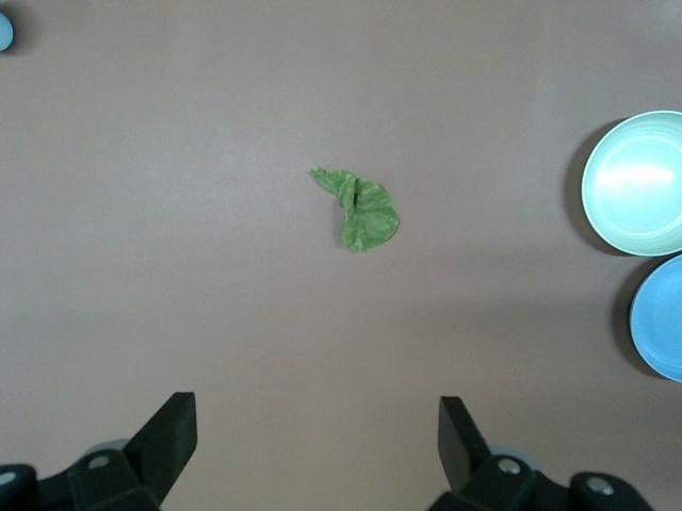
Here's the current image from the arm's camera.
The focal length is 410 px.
Q1. What's the as-the-crow-flies distance from pixel (631,401) to pixel (480,66)?
A: 4.6 inches B: 21.8 inches C: 47.4 inches D: 10.1 inches
A1. B

Q2. What's the as-the-crow-flies distance from pixel (82,282) to pixel (552,263)?
A: 28.8 inches B: 12.9 inches C: 42.9 inches D: 19.3 inches
A2. A

Q3. What's the as-the-crow-flies distance from pixel (638,318) to pixel (519,224)?
A: 4.4 inches B: 8.6 inches
A3. B

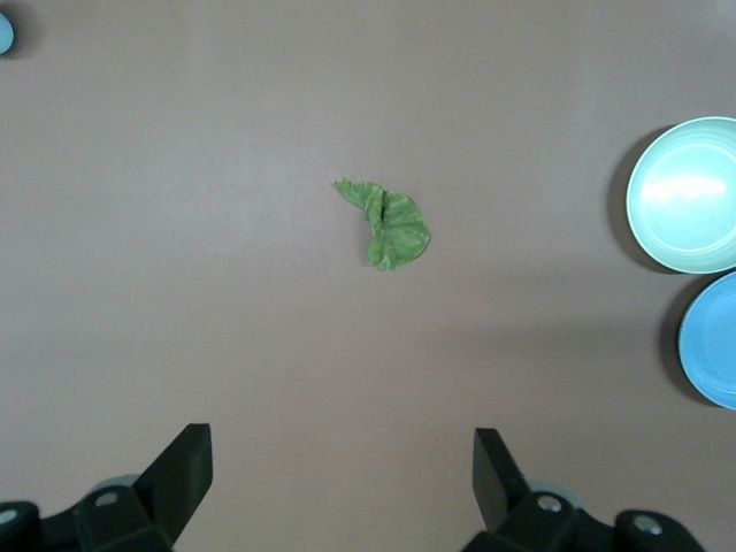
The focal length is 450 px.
Q4. What's the as-the-crow-flies distance from pixel (577,353) to pixel (5,365)?
A: 49.4 inches B: 33.6 inches
A4. B

Q5. What's the as-the-crow-flies distance from pixel (25,267) to pixel (629,432)?
A: 36.1 inches B: 78.9 inches C: 172.5 inches D: 377.4 inches
A5. A

Q6. What's the as-the-crow-flies distance from pixel (199,243) to pixel (139,355)?
A: 4.2 inches B: 7.7 inches
A6. B

